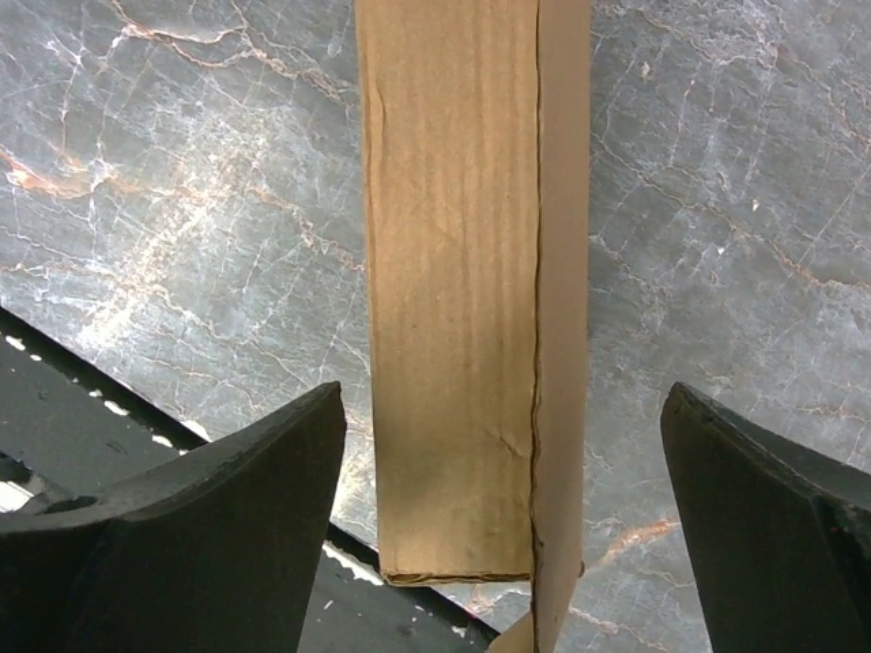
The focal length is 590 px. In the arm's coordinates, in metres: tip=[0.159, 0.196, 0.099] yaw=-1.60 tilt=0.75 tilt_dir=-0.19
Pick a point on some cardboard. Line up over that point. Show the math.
Cardboard: pixel (474, 67)
Where the gripper would land: (502, 394)
Error right in the picture ≈ -0.006 m
Error up in the picture ≈ 0.078 m
Picture right, in the arm's axes = (cos(yaw), sin(yaw)) = (cos(-1.60), sin(-1.60)) = (-0.029, -1.000)
Picture up, in the arm's axes = (-sin(yaw), cos(yaw)) = (1.000, -0.029)
Move = error right · picture right + error up · picture up = -0.006 · (-0.029, -1.000) + 0.078 · (1.000, -0.029) = (0.078, 0.004) m
New position = tip + move = (0.159, 0.196) + (0.078, 0.004) = (0.237, 0.200) m
Distance to move = √(0.078² + 0.004²) = 0.078 m
Lined up before the move (within 0.02 m)? 0.078 ≥ 0.02, so no
